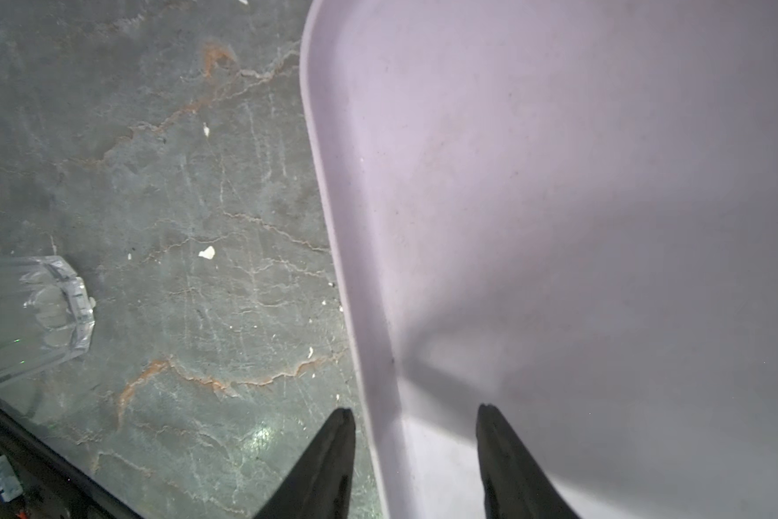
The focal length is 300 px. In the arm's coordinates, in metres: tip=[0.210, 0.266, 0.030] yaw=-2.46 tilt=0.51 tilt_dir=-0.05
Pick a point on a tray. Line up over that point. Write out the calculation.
Tray: pixel (580, 164)
Going straight down, the gripper lands at: (430, 388)
Offset right in the image ≈ 0.045 m
Offset up in the image ≈ 0.074 m
Image right, in the arm's axes = (cos(yaw), sin(yaw)) = (cos(-2.46), sin(-2.46)) = (-0.777, -0.630)
Image up, in the arm's axes = (-sin(yaw), cos(yaw)) = (0.630, -0.777)
Move = offset right · image right + offset up · image up = 0.045 · (-0.777, -0.630) + 0.074 · (0.630, -0.777) = (0.012, -0.086) m
Target = tip + move = (0.210, 0.266) + (0.012, -0.086) = (0.222, 0.180) m
Distance to move = √(0.012² + (-0.086)²) = 0.087 m
Already lined up (within 0.02 m)? 0.087 ≥ 0.02, so no
